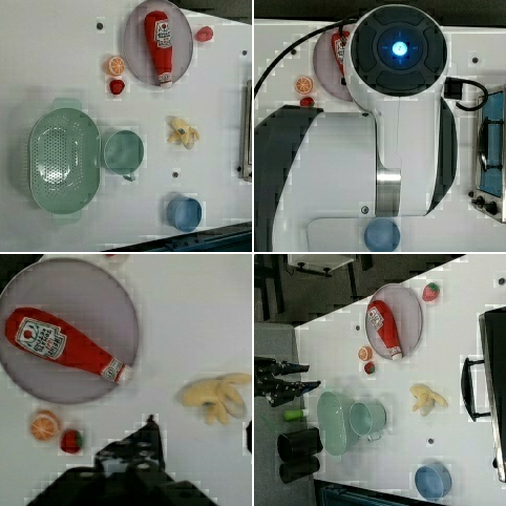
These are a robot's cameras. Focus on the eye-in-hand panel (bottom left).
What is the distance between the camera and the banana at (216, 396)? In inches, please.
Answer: That's 23in.
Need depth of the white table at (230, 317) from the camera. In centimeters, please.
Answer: Somewhere near 59cm.
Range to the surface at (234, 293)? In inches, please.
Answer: I'd estimate 23in.
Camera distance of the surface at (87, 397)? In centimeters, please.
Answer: The depth is 58cm.
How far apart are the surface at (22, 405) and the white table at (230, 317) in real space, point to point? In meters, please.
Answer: Estimated: 0.41m.
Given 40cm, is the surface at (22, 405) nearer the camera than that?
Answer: no
